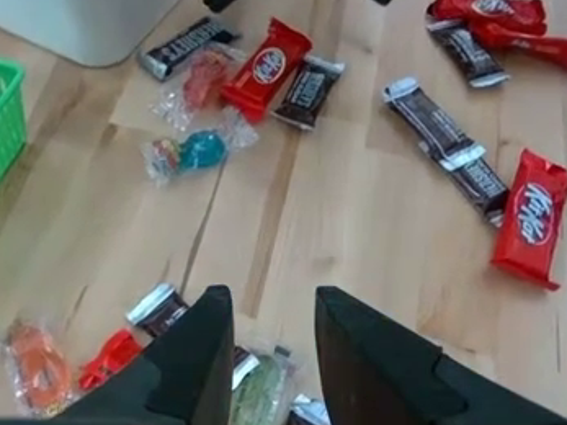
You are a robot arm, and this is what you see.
**Question:** If the robot pushed the red wrapper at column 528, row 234 sideways toward the red candy bar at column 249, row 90, would it push to the left or right, as seen by the camera?
**Answer:** Left

**Question:** If the wrist camera were aimed at the red wrapper, which way should it pan to aim at the red candy bar, left or right?
**Answer:** Left

